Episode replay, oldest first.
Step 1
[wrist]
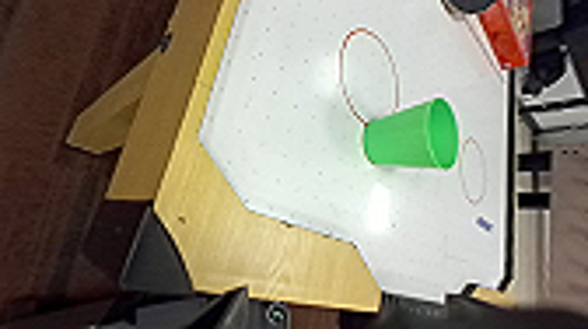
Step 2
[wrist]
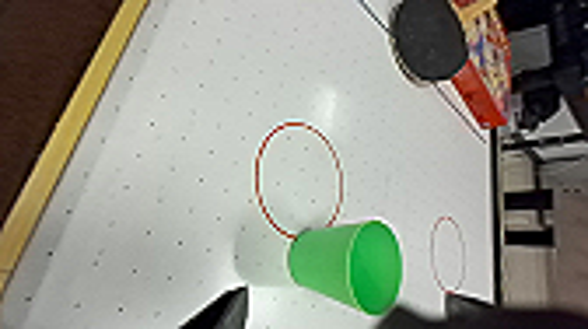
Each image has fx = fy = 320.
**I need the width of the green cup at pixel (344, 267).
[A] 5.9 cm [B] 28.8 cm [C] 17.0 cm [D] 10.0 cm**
A

